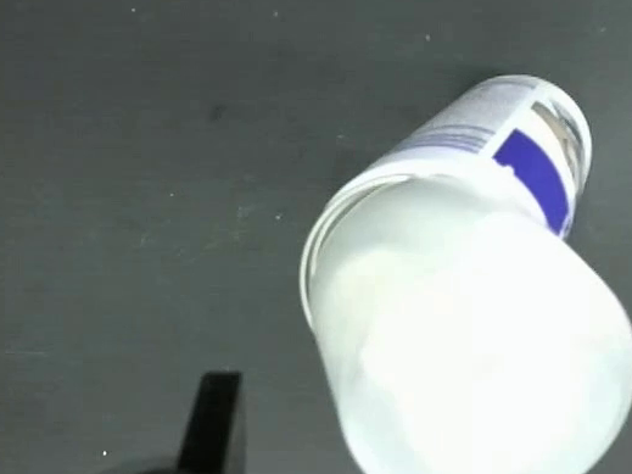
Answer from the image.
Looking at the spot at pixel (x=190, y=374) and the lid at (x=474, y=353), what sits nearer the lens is the lid at (x=474, y=353).
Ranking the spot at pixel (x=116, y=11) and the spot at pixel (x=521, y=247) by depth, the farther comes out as the spot at pixel (x=116, y=11).
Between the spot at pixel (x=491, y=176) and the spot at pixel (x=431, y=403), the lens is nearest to the spot at pixel (x=431, y=403).
